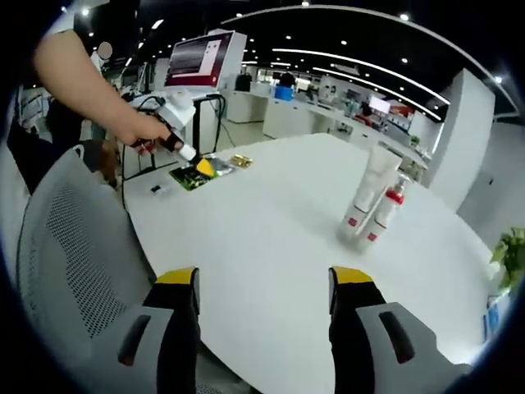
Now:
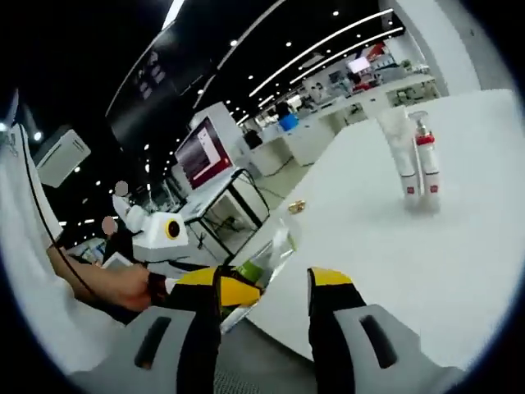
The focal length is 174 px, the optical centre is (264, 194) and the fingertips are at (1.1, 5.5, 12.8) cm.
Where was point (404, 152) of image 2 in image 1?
[373, 190]
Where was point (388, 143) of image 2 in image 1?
[364, 172]
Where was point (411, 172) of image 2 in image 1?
[364, 209]
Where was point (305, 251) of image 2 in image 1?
[219, 197]
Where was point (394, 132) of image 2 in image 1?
[377, 170]
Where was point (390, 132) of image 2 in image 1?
[374, 167]
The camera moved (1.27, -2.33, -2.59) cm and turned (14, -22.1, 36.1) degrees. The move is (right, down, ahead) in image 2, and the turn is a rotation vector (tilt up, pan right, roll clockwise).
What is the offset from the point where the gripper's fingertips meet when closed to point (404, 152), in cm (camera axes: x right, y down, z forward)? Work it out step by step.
In image 1: (373, 190)
Lens distortion: too large to triangulate
Estimated depth ≈ 20.5 cm
Right of the camera ≈ 22.6 cm
Down from the camera ≈ -6.7 cm
Offset = (right, down, depth) − fingertips = (22.6, -6.7, 20.5) − (1.1, 5.5, 12.8) = (21.5, -12.2, 7.7) cm
Between the fingers? no
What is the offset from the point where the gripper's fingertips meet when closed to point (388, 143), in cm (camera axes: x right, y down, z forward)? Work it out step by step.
In image 1: (364, 172)
Lens distortion: too large to triangulate
Estimated depth ≈ 23.2 cm
Right of the camera ≈ 21.2 cm
Down from the camera ≈ -8.7 cm
Offset = (right, down, depth) − fingertips = (21.2, -8.7, 23.2) − (1.1, 5.5, 12.8) = (20.1, -14.2, 10.4) cm
Between the fingers? no
